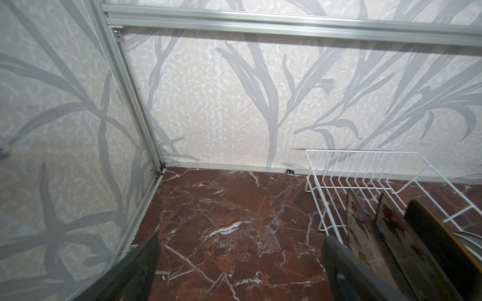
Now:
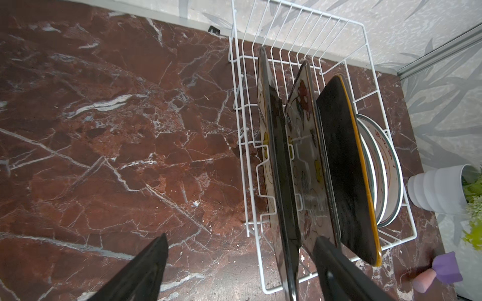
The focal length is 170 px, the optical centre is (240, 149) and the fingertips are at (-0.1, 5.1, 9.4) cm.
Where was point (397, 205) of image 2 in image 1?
out of view
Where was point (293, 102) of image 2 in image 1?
[381, 222]
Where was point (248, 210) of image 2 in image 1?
out of view
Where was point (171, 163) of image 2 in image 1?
[273, 283]
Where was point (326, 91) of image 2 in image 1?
[411, 211]
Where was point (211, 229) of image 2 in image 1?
out of view
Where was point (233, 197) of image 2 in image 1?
out of view
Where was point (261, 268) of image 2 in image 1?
out of view
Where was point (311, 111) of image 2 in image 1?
[404, 228]
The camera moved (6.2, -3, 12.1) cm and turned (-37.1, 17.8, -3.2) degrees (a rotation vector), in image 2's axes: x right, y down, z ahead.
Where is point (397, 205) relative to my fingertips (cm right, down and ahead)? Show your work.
In image 1: out of view, so can't triangulate
Estimated depth ≈ 24.1 cm
Right of the camera ≈ 22.4 cm
Down from the camera ≈ 7.5 cm
From the fingertips = (right, down, depth) - fingertips = (22.4, 7.5, 24.1) - (-0.1, 5.1, 9.4) = (22.5, 2.4, 14.7) cm
Between the fingers? no
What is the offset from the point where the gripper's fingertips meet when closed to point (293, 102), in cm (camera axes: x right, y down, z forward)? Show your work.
In image 1: (381, 222)
Lens distortion: small
With the camera's turn undone = (381, 222) rotated by (37.1, -17.8, 3.2) degrees = (302, 109)
Shift in x = 302 - 293 = 9 px, too small to triangulate
Estimated depth ≈ 25.1 cm
Right of the camera ≈ 7.9 cm
Down from the camera ≈ -6.5 cm
From the fingertips = (right, down, depth) - fingertips = (7.9, -6.5, 25.1) - (-0.1, 5.1, 9.4) = (8.0, -11.6, 15.7) cm
Between the fingers? no
